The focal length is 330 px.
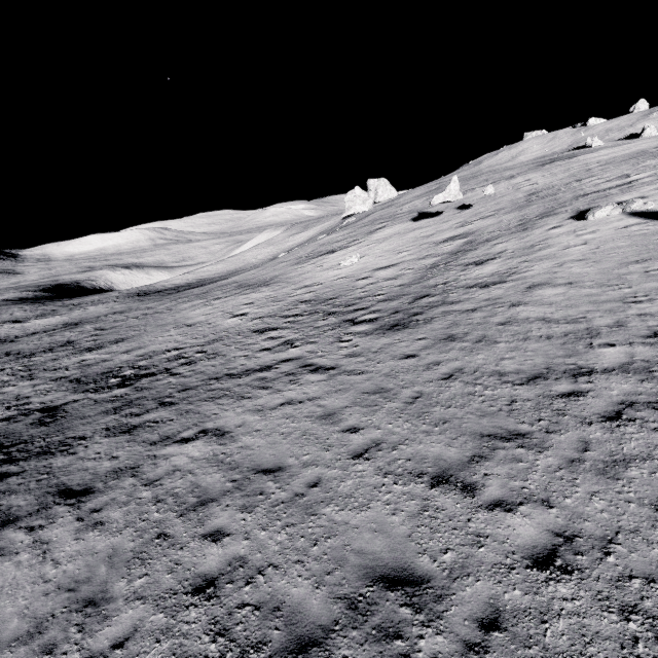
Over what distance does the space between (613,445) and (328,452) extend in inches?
244

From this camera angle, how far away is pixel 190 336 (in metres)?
23.0

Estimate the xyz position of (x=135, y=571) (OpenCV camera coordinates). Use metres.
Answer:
(-3.91, 4.88, 6.64)

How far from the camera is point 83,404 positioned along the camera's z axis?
1567cm

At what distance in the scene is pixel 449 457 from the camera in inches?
296

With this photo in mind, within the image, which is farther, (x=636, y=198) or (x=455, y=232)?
(x=455, y=232)

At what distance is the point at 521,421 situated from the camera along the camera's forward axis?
802 cm

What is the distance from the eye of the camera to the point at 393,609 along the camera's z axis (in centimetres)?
500

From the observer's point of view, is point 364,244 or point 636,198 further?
point 364,244

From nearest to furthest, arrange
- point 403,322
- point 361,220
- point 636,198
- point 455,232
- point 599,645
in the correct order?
point 599,645 → point 403,322 → point 636,198 → point 455,232 → point 361,220

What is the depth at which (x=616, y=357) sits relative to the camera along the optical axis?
922 cm

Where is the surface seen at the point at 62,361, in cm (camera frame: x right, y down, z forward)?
(-1996, 242, 2461)

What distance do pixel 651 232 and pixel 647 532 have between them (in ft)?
54.3

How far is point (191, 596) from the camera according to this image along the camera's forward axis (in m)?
5.88

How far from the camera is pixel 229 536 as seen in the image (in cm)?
691

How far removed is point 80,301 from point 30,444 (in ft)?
226

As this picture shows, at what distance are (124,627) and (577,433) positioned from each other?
955 cm

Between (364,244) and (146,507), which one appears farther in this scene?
(364,244)

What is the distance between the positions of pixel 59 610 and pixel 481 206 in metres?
37.1

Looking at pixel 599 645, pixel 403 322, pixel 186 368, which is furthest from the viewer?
pixel 186 368

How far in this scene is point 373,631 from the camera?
479 centimetres

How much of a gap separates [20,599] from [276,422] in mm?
6493

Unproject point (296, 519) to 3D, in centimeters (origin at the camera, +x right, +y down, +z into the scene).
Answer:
(-68, 401, 692)
